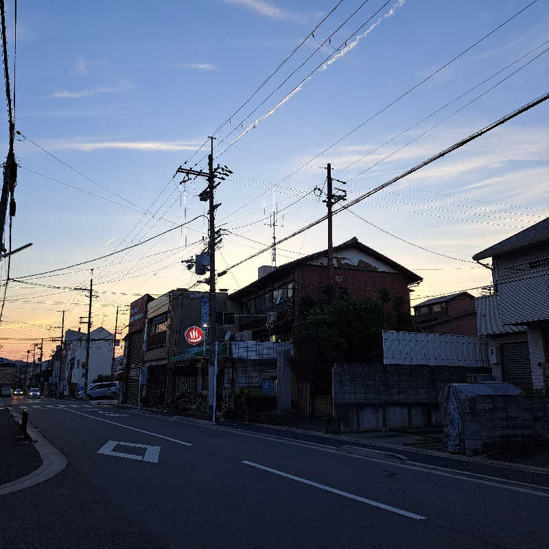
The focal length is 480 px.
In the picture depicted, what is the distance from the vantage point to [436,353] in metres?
21.6

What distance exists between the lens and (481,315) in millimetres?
21875

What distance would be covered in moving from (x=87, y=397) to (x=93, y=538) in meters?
61.1

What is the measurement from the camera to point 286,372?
26.2m

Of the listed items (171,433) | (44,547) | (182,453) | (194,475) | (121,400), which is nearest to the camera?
(44,547)

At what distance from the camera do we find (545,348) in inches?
766

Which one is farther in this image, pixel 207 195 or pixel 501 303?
pixel 207 195

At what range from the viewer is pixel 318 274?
1224 inches

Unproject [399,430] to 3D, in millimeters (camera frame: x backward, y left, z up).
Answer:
(-18625, -4822, -6044)

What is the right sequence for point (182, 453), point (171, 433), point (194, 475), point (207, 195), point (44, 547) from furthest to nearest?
point (207, 195) → point (171, 433) → point (182, 453) → point (194, 475) → point (44, 547)

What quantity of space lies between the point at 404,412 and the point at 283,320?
11.3 meters

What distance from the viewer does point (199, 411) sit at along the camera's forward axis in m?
30.6

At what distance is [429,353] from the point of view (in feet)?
70.7

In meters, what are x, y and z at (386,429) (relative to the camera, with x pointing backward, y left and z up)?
(-18.97, -4.40, -6.10)

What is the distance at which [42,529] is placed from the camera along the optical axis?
5.96m

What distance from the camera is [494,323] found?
21.3 metres

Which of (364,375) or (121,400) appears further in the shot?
(121,400)

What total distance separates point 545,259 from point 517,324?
3026mm

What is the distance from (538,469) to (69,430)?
16.3m

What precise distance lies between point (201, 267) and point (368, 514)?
2217 cm

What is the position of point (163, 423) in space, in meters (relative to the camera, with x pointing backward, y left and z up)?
(-23.81, 5.49, -7.35)

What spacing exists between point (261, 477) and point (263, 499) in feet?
6.04

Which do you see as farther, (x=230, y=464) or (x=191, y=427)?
(x=191, y=427)
